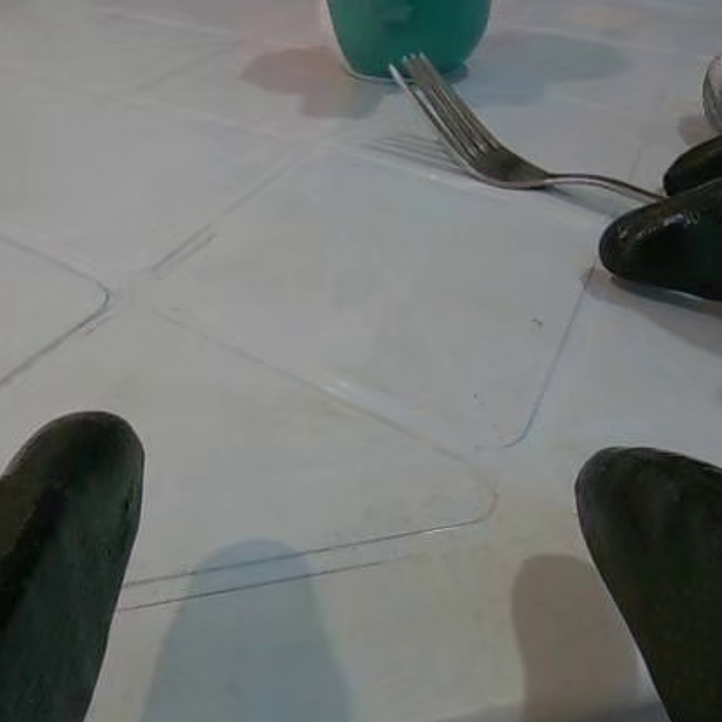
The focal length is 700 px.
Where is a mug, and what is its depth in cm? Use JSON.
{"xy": [373, 34], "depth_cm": 28.7}
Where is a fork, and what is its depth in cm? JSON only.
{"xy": [478, 149], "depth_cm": 24.7}
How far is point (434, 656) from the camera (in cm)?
11.4
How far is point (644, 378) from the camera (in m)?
0.163
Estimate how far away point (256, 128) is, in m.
0.282
